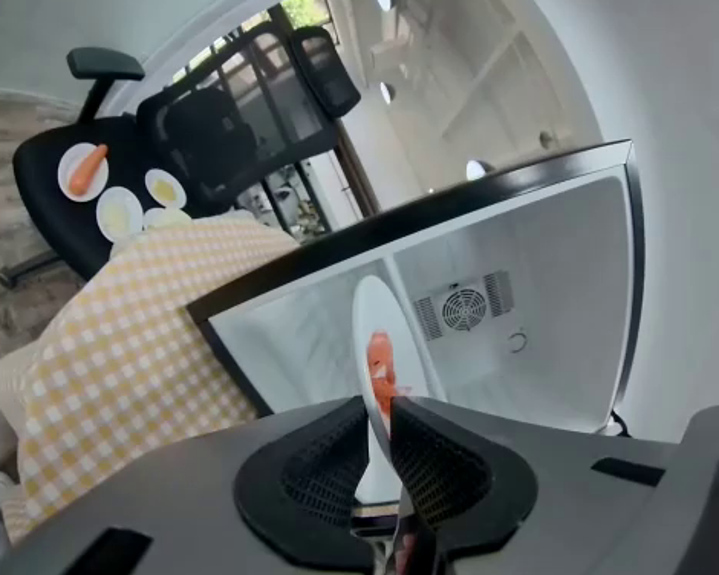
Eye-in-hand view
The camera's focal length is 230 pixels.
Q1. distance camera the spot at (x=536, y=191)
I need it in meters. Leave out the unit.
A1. 0.14

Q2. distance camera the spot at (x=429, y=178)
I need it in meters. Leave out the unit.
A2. 4.13

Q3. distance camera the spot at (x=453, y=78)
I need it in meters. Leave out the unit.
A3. 2.73

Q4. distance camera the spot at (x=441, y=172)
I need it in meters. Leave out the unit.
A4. 3.95

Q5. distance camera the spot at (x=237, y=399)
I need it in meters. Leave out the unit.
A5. 0.26

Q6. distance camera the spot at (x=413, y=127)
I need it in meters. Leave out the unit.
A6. 3.81

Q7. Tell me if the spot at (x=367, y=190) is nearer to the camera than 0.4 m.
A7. no

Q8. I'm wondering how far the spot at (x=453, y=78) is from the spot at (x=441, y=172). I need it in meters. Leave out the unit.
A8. 1.66

